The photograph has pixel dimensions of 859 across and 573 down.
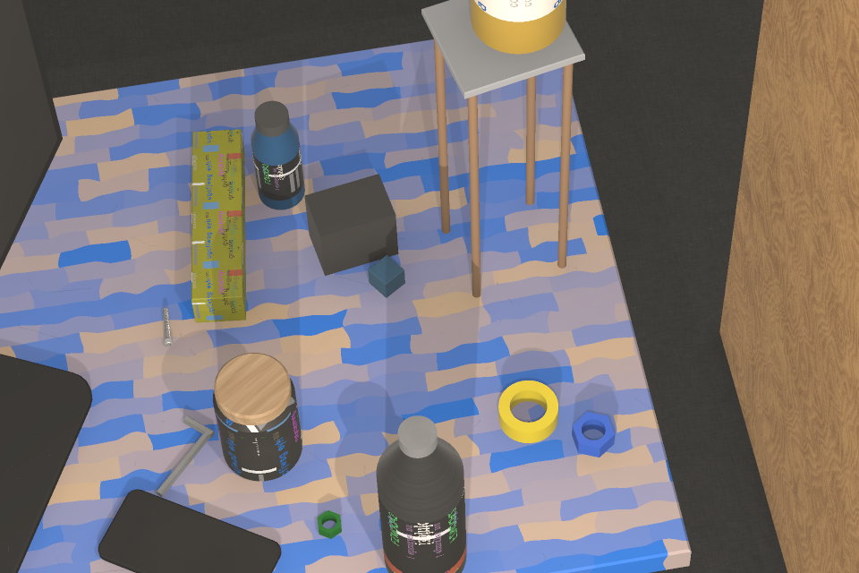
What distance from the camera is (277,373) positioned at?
6.624 ft

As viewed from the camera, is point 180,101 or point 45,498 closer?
point 45,498

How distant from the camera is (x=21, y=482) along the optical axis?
2084 mm

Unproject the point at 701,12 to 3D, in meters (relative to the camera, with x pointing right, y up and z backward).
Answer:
(0.352, 0.354, -3.179)

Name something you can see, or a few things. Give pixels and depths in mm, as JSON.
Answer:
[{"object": "box", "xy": [218, 226], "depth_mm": 2186}, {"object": "nut", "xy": [328, 517], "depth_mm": 2062}]

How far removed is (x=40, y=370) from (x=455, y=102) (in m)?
0.466

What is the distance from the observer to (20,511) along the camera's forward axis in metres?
2.068

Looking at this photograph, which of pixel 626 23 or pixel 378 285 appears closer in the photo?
pixel 378 285

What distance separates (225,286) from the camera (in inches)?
84.71

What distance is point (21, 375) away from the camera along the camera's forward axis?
2141 mm

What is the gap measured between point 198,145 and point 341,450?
0.328 m

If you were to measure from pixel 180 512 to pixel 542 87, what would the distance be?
54.8cm

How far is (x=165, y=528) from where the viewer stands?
2058mm

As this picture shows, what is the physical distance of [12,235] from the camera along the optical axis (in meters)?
2.078

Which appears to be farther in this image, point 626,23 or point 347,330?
point 626,23

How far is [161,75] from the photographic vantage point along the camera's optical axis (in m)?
3.147

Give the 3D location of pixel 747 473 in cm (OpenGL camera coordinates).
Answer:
(36.3, -21.3, -280.9)

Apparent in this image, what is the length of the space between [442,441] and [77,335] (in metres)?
0.418
